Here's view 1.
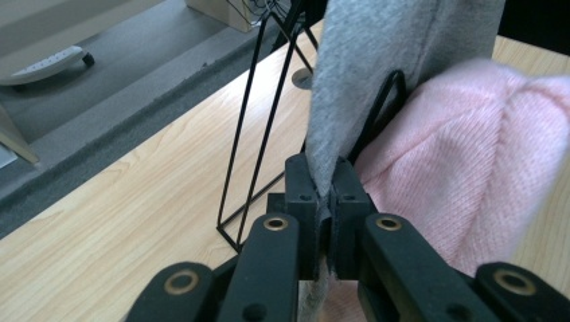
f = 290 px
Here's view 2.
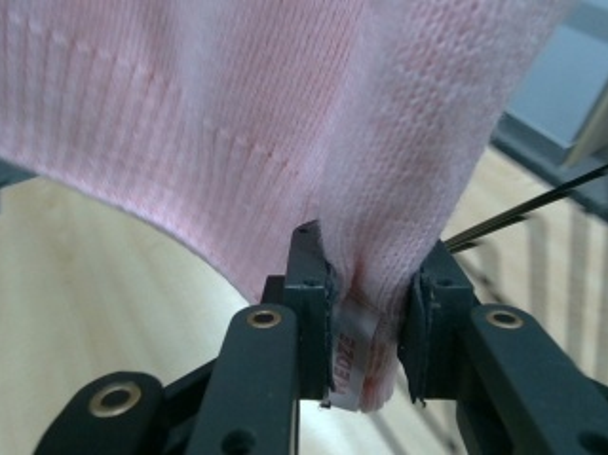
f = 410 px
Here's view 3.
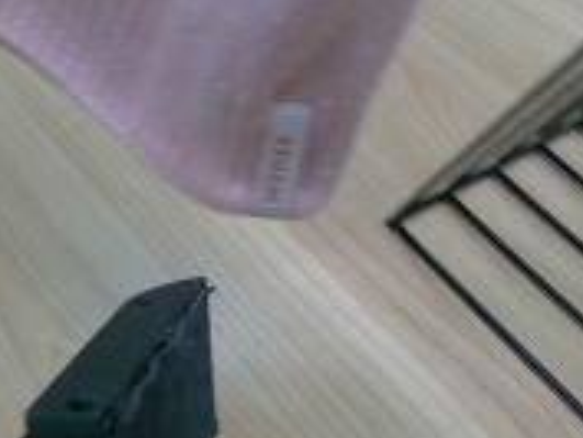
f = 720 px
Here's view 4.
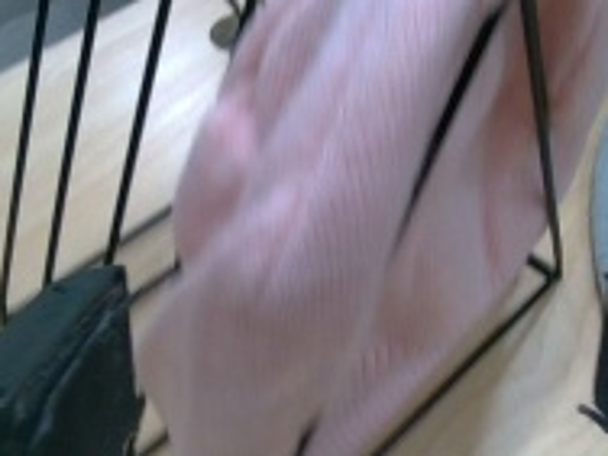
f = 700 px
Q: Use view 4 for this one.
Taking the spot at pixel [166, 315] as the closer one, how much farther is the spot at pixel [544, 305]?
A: 0.151 m
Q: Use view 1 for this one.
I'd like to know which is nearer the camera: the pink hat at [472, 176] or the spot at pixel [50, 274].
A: The pink hat at [472, 176]
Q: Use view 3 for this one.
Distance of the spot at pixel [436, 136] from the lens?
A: 0.368 m
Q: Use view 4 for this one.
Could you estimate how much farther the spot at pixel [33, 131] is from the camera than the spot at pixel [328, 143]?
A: 0.271 m
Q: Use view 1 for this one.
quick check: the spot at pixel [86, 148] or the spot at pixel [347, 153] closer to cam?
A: The spot at pixel [347, 153]
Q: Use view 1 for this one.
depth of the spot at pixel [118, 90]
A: 1.354 m
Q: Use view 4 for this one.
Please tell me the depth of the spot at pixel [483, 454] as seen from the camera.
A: 0.257 m
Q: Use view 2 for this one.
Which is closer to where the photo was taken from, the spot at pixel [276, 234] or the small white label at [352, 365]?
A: The small white label at [352, 365]
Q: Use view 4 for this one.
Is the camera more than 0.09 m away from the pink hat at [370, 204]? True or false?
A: True
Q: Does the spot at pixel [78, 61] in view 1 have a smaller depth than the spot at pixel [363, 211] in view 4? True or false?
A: False
